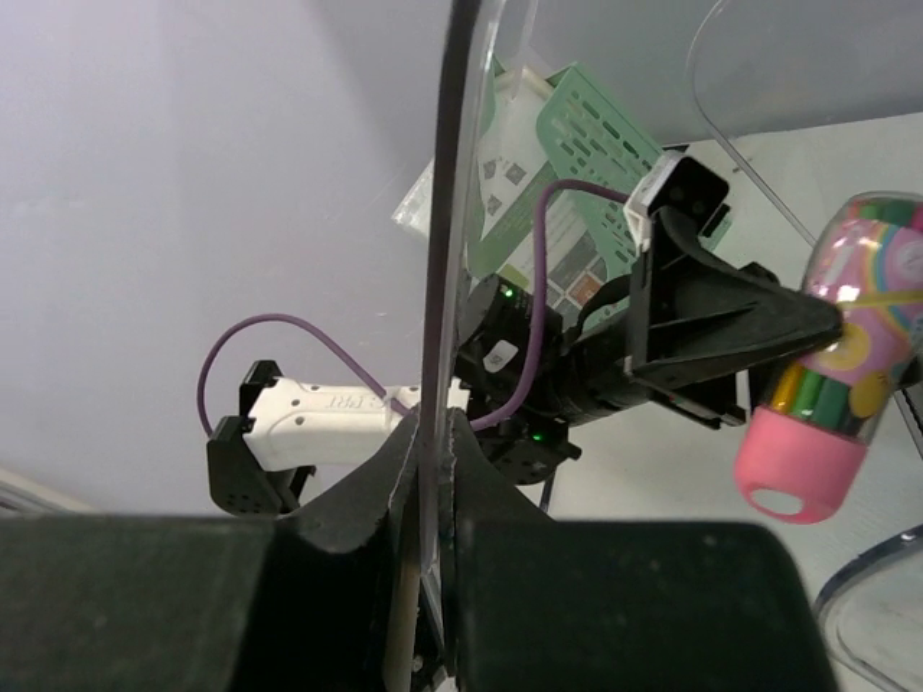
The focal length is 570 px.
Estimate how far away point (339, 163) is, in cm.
87.8
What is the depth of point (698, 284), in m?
0.273
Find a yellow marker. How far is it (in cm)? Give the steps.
Location: (783, 397)
Endpoints: (778, 411), (796, 364)
Apparent size = sqrt((796 - 778)^2 + (411 - 364)^2) = 50 px
Actual size ≈ 2.1 cm
Distance from the camera = focal length * actual size / apparent size = 570 * 2.1 / 50 = 23.9 cm
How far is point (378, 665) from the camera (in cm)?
6.7
